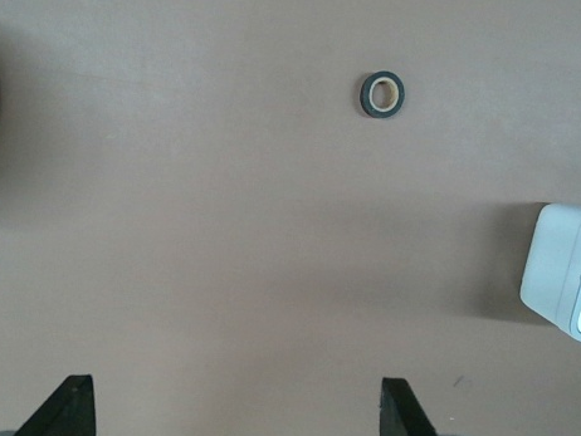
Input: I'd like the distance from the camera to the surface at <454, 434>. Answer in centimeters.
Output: Roughly 68.9 centimeters
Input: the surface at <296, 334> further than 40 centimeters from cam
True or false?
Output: True
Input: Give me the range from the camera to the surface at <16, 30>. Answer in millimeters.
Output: Roughly 556 millimeters
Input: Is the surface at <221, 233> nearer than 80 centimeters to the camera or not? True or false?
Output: True
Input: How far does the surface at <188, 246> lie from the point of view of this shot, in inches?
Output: Roughly 24.1 inches
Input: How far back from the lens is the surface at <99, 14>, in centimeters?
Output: Roughly 56.2 centimeters
